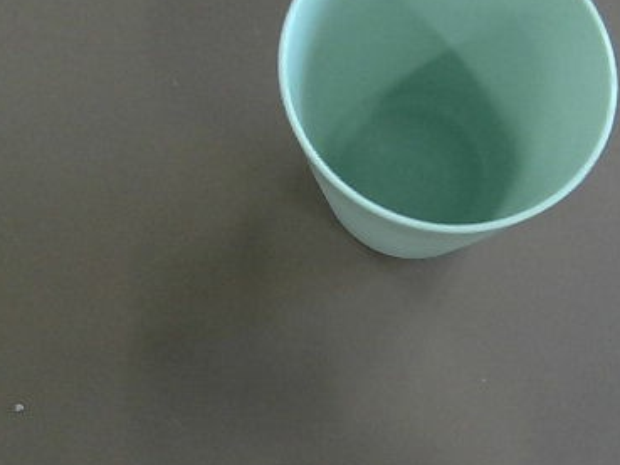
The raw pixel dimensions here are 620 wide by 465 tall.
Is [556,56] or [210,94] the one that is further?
[210,94]

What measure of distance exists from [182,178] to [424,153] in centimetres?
7.6

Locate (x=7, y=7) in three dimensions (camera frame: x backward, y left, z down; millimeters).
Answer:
(-263, 94, -70)

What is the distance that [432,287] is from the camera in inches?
9.52

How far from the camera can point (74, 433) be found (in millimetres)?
232

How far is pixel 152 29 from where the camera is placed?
26.0cm

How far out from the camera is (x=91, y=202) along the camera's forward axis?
24.8 centimetres

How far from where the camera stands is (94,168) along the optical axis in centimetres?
25.0

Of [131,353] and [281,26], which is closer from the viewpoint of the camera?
[131,353]

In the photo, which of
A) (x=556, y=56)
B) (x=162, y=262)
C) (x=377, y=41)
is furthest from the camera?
(x=162, y=262)

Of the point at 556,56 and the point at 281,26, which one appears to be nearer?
the point at 556,56

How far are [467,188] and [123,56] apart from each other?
116 mm

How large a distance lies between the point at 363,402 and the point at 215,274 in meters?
0.06

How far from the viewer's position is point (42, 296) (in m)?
0.24

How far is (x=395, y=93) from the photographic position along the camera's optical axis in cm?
24.5

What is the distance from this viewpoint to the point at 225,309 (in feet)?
0.79

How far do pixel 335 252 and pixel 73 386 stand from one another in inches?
3.45

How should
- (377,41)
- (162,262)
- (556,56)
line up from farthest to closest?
(162,262), (377,41), (556,56)

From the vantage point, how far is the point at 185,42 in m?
0.26

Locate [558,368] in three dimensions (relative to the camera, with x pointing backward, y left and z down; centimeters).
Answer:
(-23.6, -7.8, 4.2)

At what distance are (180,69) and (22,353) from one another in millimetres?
100

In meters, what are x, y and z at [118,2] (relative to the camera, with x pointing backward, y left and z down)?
(-0.263, 0.060, -0.073)

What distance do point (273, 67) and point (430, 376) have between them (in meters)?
0.11
